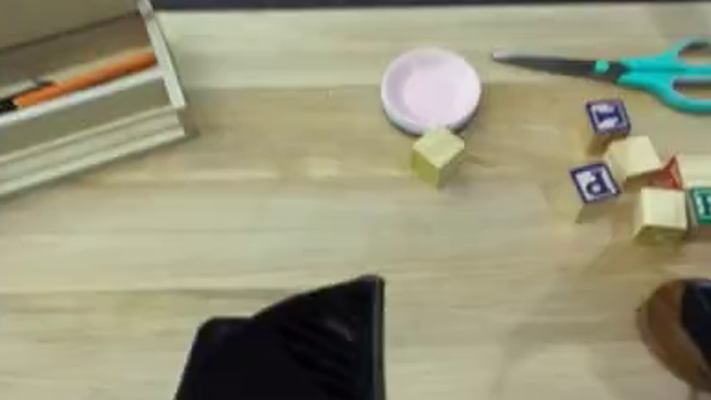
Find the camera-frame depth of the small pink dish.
56.3 cm
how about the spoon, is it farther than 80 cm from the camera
no spoon in this image
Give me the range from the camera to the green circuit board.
not in frame
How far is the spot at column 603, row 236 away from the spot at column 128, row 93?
38.1 cm
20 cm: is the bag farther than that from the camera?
not in frame
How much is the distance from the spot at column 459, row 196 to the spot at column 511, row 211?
4.1 cm
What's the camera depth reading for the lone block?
50.0 cm
